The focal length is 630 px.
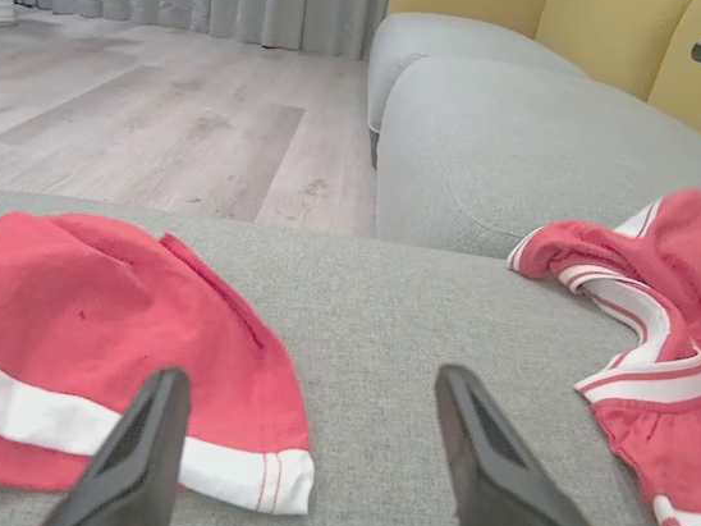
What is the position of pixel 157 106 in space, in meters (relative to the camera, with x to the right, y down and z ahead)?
(-0.629, -0.507, 2.074)

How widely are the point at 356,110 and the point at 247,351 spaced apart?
227.9 cm

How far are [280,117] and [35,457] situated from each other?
2092 mm

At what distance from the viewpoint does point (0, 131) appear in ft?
5.32

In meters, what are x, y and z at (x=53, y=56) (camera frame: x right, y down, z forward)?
(-1.182, -0.819, 2.505)

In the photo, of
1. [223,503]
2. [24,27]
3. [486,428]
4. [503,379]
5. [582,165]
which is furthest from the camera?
[24,27]

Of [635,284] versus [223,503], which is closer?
[223,503]

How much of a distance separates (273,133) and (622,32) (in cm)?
101.4

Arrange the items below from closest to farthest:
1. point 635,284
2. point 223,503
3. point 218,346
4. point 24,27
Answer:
point 223,503, point 218,346, point 635,284, point 24,27

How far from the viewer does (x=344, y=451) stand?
23.1 cm

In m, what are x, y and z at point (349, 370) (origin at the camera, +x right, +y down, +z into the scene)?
(0.000, 0.049, 0.280)

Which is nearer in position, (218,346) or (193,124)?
(218,346)

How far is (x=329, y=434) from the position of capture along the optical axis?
0.784 ft

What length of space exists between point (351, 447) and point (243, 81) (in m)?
2.58

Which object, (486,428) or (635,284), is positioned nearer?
(486,428)

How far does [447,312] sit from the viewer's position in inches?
13.59

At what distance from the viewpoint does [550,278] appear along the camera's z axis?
429mm

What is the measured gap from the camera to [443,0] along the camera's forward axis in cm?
267.2

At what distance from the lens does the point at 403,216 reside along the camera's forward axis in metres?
0.83

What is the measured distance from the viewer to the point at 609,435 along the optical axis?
10.28 inches

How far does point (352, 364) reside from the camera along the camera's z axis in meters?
0.28

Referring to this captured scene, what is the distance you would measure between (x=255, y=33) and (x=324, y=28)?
1.234ft

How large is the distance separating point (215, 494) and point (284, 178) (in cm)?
149.8
